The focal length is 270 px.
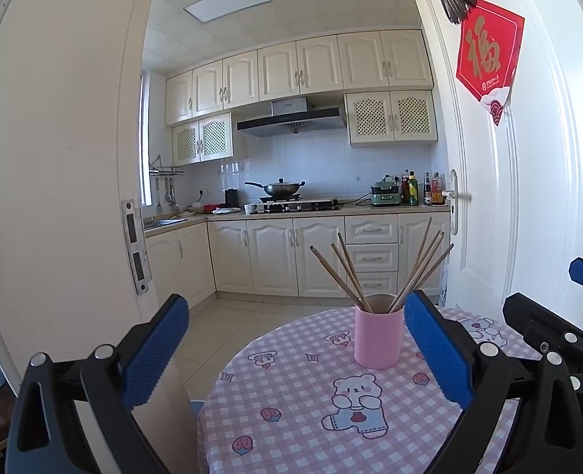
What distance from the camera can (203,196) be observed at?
9.592ft

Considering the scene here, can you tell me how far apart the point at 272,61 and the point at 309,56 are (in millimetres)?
335

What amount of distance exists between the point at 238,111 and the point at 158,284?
167.6 centimetres

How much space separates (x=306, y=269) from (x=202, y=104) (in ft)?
6.002

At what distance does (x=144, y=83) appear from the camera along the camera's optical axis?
7.017 ft

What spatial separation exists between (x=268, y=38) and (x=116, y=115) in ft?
7.350

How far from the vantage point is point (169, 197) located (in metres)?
2.596

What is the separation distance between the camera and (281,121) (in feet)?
6.780

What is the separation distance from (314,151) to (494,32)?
6.990ft

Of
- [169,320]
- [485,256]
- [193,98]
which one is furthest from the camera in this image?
[193,98]

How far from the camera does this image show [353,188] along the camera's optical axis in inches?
95.86

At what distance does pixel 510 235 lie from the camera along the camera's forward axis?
1.764 feet

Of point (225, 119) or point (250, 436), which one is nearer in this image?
point (250, 436)

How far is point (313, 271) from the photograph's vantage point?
2154mm

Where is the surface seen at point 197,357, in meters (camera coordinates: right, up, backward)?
(-0.589, -0.768, -1.519)

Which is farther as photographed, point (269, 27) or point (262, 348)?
point (269, 27)

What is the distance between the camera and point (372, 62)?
70.45 inches

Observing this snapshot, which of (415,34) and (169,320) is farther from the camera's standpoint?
(415,34)

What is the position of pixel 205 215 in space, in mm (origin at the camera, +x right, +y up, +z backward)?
(-799, 189, -2438)

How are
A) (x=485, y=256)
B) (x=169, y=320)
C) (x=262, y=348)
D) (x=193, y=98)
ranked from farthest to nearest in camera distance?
(x=193, y=98), (x=485, y=256), (x=262, y=348), (x=169, y=320)

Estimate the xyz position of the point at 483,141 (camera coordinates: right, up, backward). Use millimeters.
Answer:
(579, 277, -626)

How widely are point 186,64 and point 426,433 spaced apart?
119.33 inches

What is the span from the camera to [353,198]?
2.451 meters
